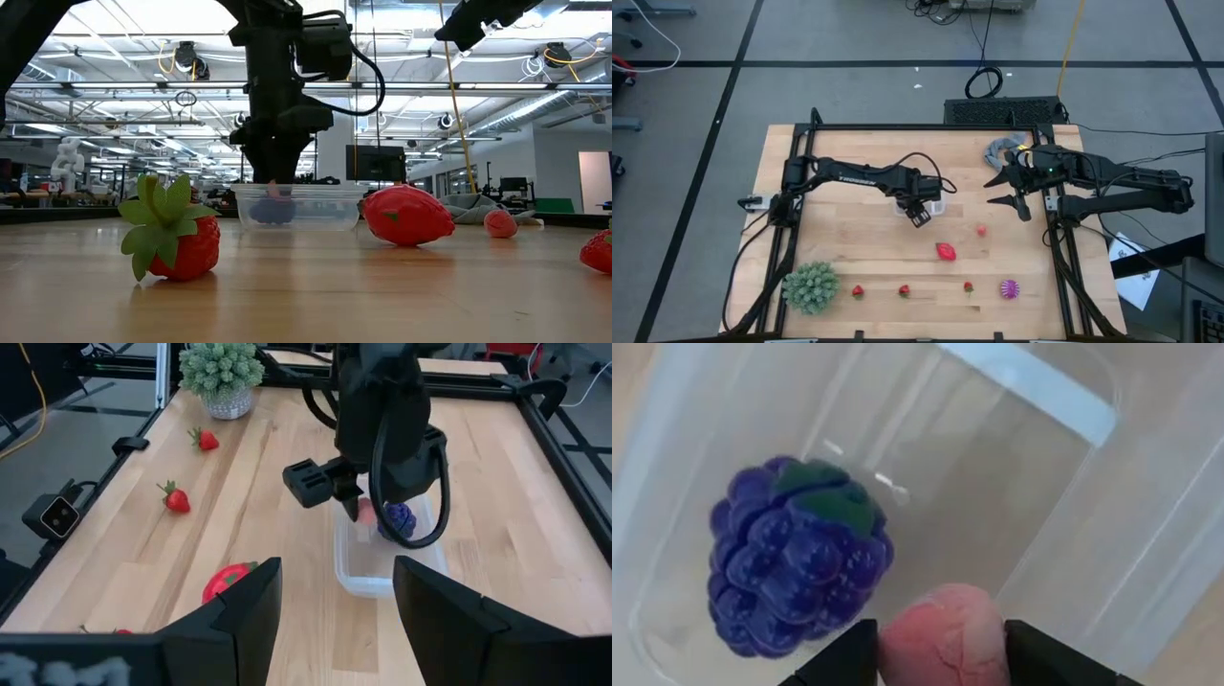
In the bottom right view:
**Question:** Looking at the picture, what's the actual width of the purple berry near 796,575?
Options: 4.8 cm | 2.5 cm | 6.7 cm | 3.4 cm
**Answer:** 4.8 cm

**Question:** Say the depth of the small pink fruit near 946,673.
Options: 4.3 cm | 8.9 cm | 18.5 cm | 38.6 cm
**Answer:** 8.9 cm

